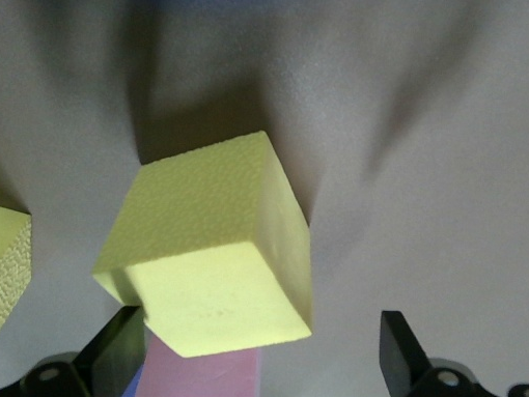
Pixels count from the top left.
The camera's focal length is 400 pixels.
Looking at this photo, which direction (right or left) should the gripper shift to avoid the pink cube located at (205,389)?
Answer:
Right
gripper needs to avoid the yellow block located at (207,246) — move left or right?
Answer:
Right
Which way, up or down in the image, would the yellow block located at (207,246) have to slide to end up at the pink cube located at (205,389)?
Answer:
Down
